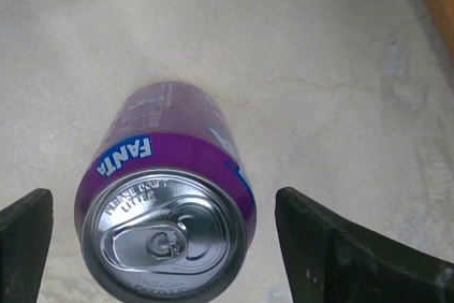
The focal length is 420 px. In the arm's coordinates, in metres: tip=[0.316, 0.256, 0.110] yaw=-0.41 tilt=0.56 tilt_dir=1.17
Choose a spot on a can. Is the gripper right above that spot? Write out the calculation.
Can: at (165, 201)
Where the gripper would land: (163, 195)
Gap right in the image ≈ 0.001 m
Gap up in the image ≈ 0.005 m
Image right, in the arm's axes = (cos(yaw), sin(yaw)) = (cos(-0.41), sin(-0.41)) = (0.917, -0.399)
Image up, in the arm's axes = (-sin(yaw), cos(yaw)) = (0.399, 0.917)
Move = gap right × image right + gap up × image up = 0.001 × (0.917, -0.399) + 0.005 × (0.399, 0.917) = (0.003, 0.004) m
New position = tip + move = (0.316, 0.256) + (0.003, 0.004) = (0.319, 0.260) m
Distance to move = √(0.003² + 0.004²) = 0.005 m
Lined up (within 0.02 m)? 0.005 < 0.02, so yes
